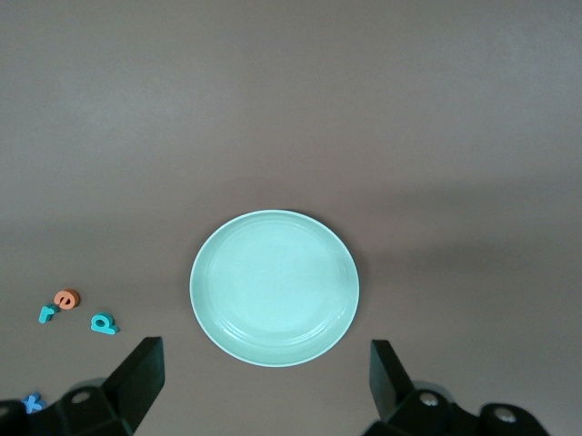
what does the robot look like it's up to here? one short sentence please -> it looks like it's getting ready to move small letter-shaped pieces, maybe onto the plate.
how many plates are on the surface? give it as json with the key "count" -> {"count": 1}
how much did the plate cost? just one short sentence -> i can't tell what the plate cost from a photo.
What distance lies between the green plate at (274, 288) and the tips of the gripper? -> Measured at the fingertips, my distance to the green plate at (274, 288) is 27.2 centimeters.
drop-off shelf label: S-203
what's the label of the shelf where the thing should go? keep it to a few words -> shelf S-203
